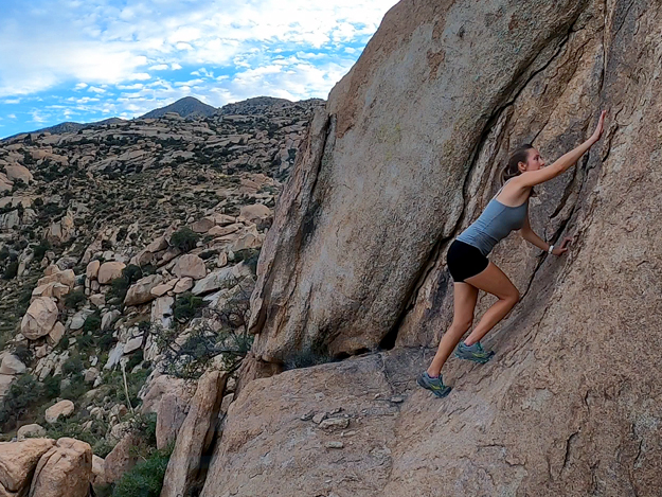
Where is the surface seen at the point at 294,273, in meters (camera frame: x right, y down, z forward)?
(-0.55, 0.39, 7.84)

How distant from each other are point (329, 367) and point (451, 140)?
3.07 meters

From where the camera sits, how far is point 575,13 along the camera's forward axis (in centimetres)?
498

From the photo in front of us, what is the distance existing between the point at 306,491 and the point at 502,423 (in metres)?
1.89

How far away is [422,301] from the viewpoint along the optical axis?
6.25m

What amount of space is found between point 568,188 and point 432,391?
86.6 inches

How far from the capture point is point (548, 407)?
132 inches

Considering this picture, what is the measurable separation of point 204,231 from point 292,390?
20.2 metres

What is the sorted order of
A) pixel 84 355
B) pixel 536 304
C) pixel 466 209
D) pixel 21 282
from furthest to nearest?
1. pixel 21 282
2. pixel 84 355
3. pixel 466 209
4. pixel 536 304

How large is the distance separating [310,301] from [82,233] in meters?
29.8

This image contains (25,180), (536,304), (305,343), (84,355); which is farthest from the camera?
(25,180)

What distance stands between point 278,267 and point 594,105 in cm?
475

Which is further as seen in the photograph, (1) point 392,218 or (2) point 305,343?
(2) point 305,343

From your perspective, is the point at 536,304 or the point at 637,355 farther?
the point at 536,304

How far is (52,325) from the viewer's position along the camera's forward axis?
21873mm

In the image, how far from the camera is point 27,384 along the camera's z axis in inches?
720

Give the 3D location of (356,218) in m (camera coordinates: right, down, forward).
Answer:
(0.32, -0.38, 6.72)

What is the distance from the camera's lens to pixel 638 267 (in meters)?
3.13

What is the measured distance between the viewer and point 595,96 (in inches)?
189

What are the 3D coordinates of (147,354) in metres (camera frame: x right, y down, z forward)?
(-6.61, 3.81, 18.25)

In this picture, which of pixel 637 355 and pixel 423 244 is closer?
pixel 637 355

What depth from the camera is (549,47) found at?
203 inches

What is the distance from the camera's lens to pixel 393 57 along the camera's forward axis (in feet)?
21.5
